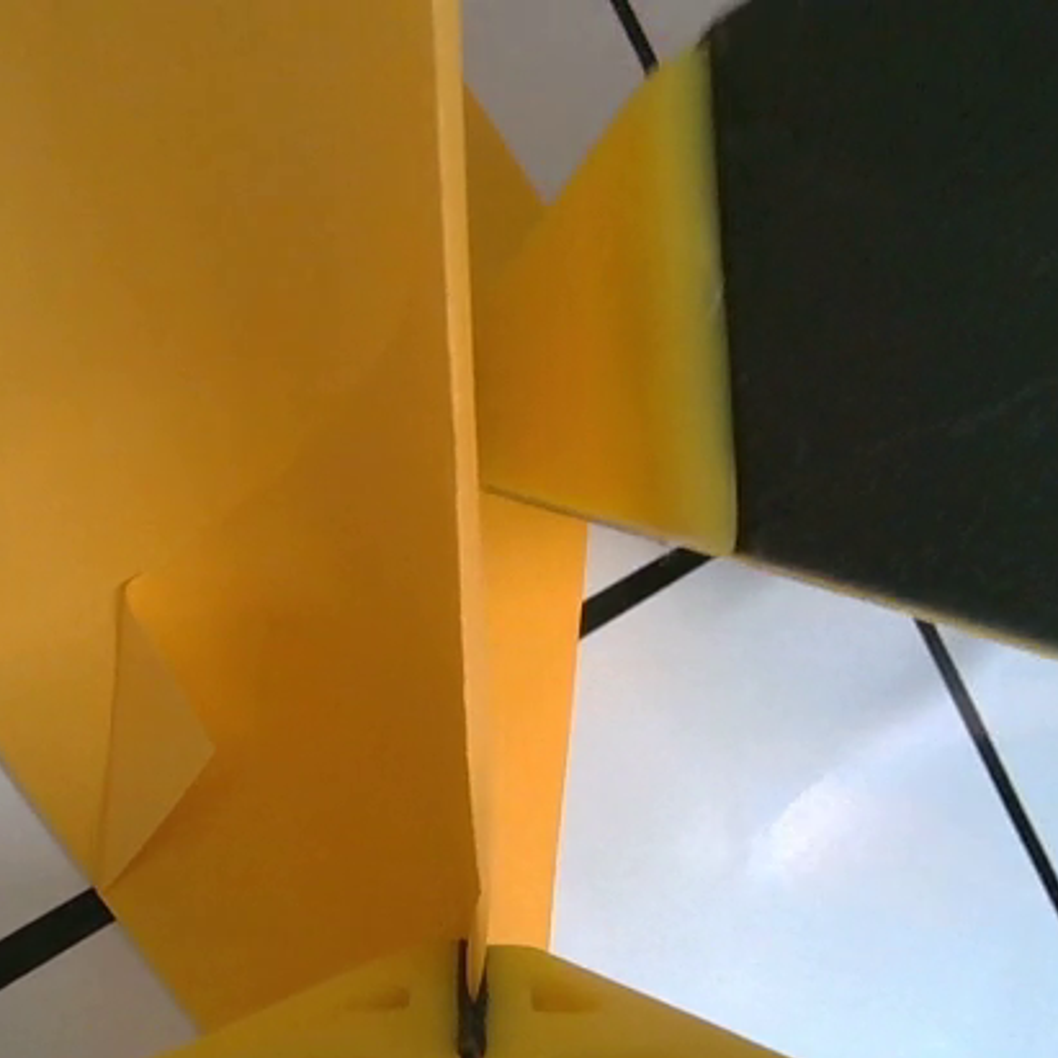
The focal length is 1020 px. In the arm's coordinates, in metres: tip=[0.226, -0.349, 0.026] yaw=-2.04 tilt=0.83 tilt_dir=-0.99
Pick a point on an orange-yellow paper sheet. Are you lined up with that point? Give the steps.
Orange-yellow paper sheet: pixel (83, 294)
Going straight down, the gripper lands at: (386, 975)
Gap right in the picture ≈ -0.038 m
Gap up in the picture ≈ 0.070 m
Picture right, in the arm's axes = (cos(yaw), sin(yaw)) = (cos(-2.04), sin(-2.04)) = (-0.452, -0.892)
Picture up, in the arm's axes = (-sin(yaw), cos(yaw)) = (0.892, -0.452)
Move = gap right · picture right + gap up · picture up = -0.038 · (-0.452, -0.892) + 0.070 · (0.892, -0.452) = (0.080, 0.002) m
New position = tip + move = (0.226, -0.349) + (0.080, 0.002) = (0.306, -0.347) m
Distance to move = √(0.080² + 0.002²) = 0.080 m
Lined up (within 0.02 m)? 0.080 ≥ 0.02, so no
